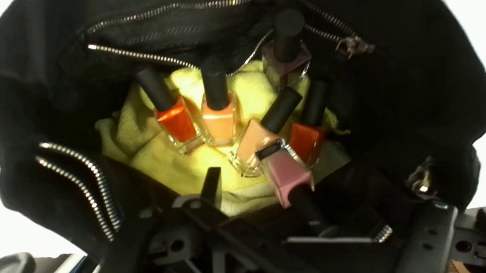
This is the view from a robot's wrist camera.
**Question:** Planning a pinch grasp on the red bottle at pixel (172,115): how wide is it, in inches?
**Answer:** 1.0 inches

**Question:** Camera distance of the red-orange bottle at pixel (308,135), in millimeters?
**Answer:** 224 millimeters

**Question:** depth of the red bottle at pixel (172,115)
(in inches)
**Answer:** 8.6 inches

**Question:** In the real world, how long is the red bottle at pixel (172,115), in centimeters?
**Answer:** 7.5 centimeters

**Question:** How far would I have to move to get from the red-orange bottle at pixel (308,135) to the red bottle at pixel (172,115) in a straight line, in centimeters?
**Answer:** 10.8 centimeters

